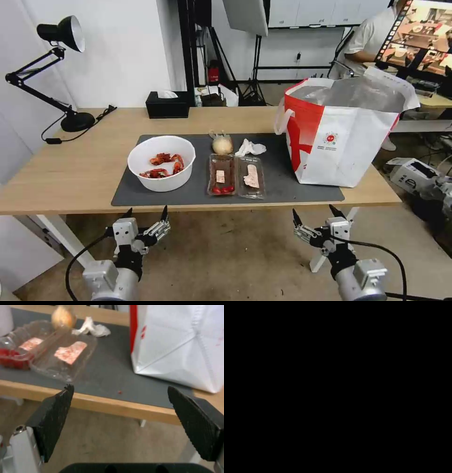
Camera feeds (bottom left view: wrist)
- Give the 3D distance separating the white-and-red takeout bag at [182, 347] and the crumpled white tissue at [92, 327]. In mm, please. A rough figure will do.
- 307mm
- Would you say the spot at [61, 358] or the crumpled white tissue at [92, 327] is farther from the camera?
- The crumpled white tissue at [92, 327]
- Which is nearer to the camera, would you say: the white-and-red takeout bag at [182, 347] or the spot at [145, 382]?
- The white-and-red takeout bag at [182, 347]
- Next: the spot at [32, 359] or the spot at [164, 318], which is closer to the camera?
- The spot at [164, 318]
